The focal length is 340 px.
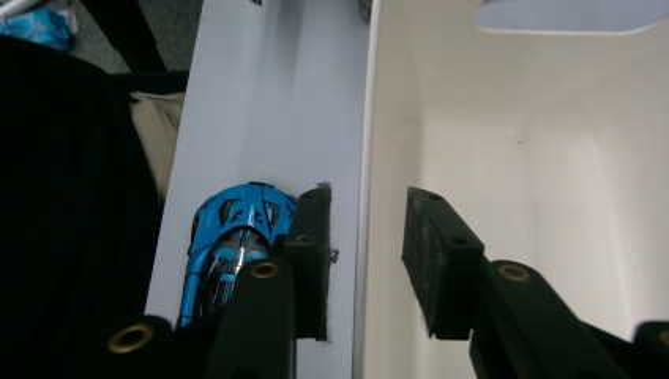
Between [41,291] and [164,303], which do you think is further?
[41,291]

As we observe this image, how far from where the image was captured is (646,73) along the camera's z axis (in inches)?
7.65

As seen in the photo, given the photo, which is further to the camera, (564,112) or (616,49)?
(564,112)

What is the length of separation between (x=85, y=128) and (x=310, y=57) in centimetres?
21.8

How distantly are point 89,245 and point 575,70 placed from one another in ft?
1.238

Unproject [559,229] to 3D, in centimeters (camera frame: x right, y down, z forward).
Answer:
(15.1, 2.7, 22.8)

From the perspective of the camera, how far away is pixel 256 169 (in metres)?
0.246

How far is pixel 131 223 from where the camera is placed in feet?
1.014

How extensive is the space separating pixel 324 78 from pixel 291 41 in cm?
4.3

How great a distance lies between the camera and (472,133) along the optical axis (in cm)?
24.8

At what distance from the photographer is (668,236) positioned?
0.712 ft

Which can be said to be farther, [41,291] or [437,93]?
[41,291]

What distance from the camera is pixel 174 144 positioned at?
0.352 metres

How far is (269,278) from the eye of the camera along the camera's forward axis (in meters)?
0.075

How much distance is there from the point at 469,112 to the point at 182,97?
0.313m

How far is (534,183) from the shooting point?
237 mm

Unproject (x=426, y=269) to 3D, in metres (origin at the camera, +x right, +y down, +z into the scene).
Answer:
(0.025, 0.021, 0.091)

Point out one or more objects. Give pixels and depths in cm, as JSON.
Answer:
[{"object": "car", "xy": [231, 237], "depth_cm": 20.9}]
